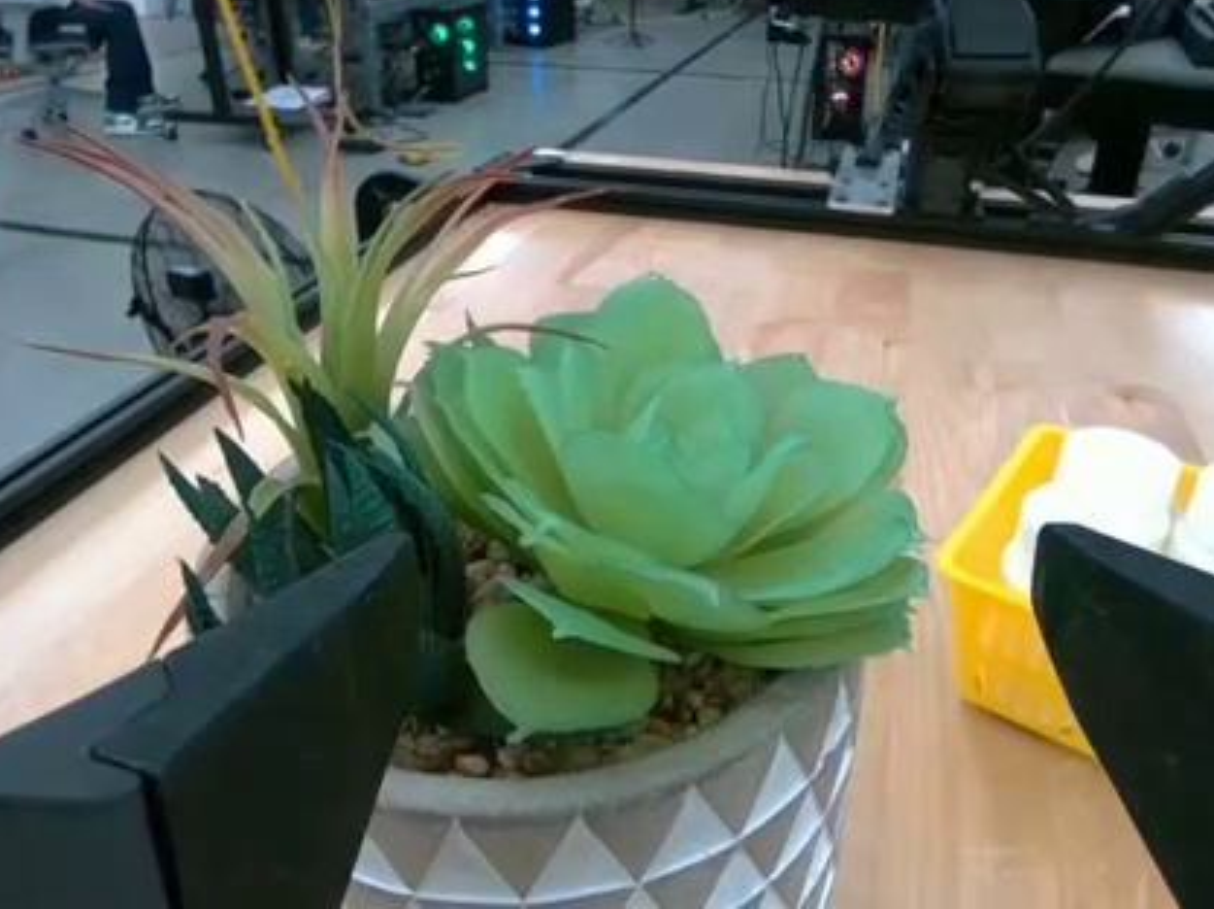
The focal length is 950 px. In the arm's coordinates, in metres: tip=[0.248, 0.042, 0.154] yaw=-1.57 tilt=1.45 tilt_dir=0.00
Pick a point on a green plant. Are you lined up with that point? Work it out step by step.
Green plant: pixel (627, 592)
Spot straight below the gripper: below the image
Error right in the image ≈ -0.011 m
Error up in the image ≈ 0.021 m
Image right, in the arm's axes = (cos(yaw), sin(yaw)) = (cos(-1.57), sin(-1.57)) = (0.001, -1.000)
Image up, in the arm's axes = (-sin(yaw), cos(yaw)) = (1.000, 0.001)
Move = error right · image right + error up · image up = -0.011 · (0.001, -1.000) + 0.021 · (1.000, 0.001) = (0.021, 0.011) m
Target = tip + move = (0.248, 0.042) + (0.021, 0.011) = (0.269, 0.053) m
Length of the move = √(0.021² + 0.011²) = 0.024 m
Lined up (within 0.02 m)? 0.024 ≥ 0.02, so no
